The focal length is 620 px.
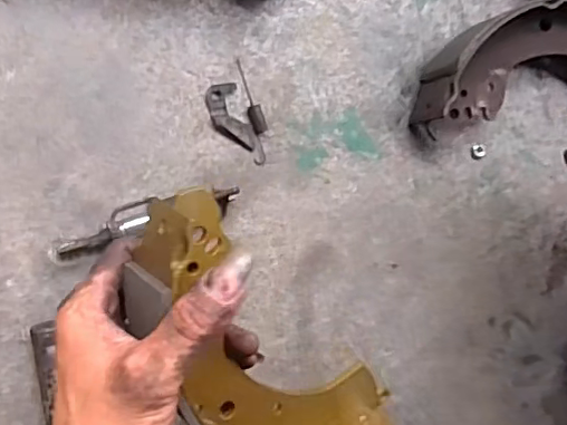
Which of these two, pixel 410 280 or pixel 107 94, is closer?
pixel 107 94

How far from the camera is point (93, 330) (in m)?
0.281

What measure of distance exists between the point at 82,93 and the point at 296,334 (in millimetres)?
233

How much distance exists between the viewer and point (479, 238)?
1.744 ft

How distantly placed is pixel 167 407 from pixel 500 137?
0.370 metres

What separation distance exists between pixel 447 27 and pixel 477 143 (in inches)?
3.63

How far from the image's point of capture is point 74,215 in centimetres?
40.9

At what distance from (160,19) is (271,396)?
26.0 cm

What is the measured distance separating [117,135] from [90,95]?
33 millimetres

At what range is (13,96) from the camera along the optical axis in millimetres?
390

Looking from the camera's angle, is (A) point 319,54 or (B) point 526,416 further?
(B) point 526,416

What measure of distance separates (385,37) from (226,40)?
0.410ft

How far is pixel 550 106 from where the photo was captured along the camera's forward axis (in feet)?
1.805

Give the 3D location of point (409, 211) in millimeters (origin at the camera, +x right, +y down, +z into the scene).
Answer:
(89, -2, 506)

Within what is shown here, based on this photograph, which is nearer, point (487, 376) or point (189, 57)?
point (189, 57)

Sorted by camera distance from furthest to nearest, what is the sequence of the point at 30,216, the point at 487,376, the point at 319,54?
1. the point at 487,376
2. the point at 319,54
3. the point at 30,216

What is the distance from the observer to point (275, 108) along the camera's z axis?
18.25 inches

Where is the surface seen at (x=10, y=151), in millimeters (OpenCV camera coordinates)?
(-183, -41, 391)

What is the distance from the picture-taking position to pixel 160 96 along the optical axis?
42.9 centimetres

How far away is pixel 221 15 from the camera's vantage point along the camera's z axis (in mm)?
445

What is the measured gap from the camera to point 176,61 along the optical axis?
0.433m

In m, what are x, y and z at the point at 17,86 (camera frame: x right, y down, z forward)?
(-0.179, -0.085, 0.390)

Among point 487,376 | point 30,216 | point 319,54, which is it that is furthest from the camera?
point 487,376
